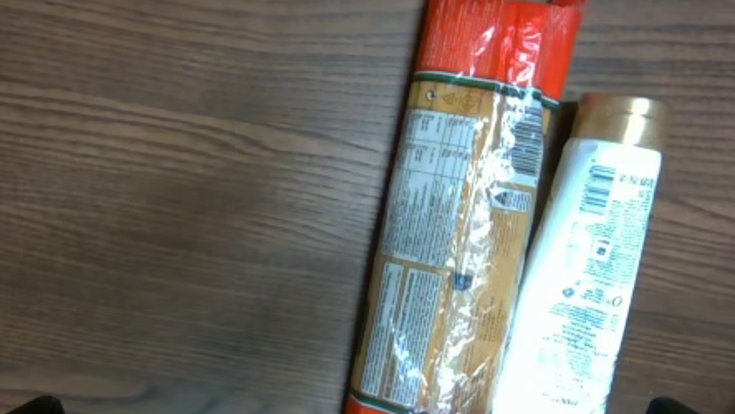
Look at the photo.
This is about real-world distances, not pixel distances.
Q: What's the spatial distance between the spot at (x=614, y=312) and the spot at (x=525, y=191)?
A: Straight line: 8.6 centimetres.
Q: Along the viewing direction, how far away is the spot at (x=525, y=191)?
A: Depth: 29.2 centimetres.
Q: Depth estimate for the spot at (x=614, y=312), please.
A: The spot at (x=614, y=312) sits about 30.1 centimetres away.
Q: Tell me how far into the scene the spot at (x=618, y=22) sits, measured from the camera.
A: It's roughly 33.2 centimetres from the lens.
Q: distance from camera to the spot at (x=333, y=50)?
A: Maybe 31.5 centimetres.
